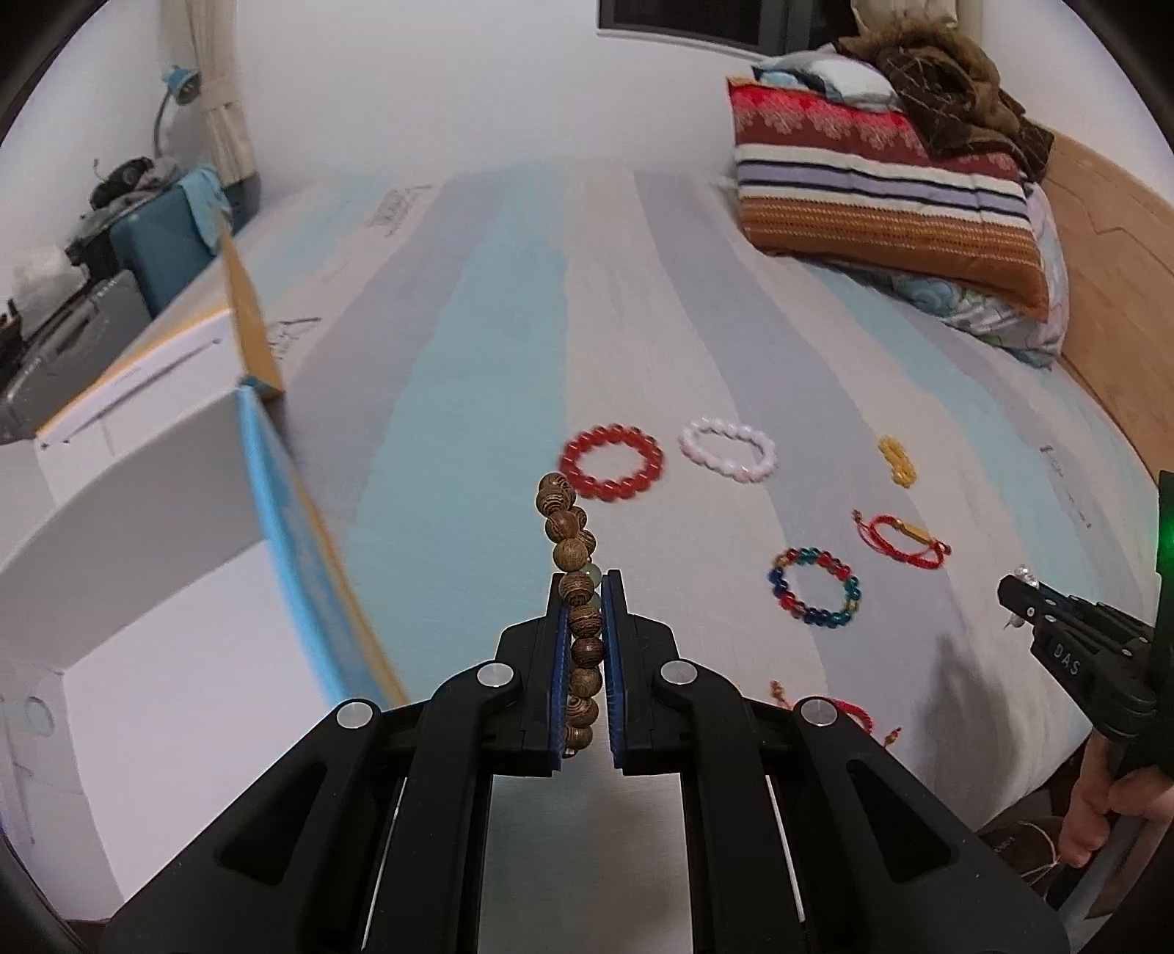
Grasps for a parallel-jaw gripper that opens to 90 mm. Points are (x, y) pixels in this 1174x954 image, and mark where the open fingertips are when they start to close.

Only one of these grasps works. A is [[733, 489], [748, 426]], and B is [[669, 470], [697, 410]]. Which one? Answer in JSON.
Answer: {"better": "A", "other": "slips"}

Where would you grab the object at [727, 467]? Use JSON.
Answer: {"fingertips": [[677, 429], [780, 468]]}

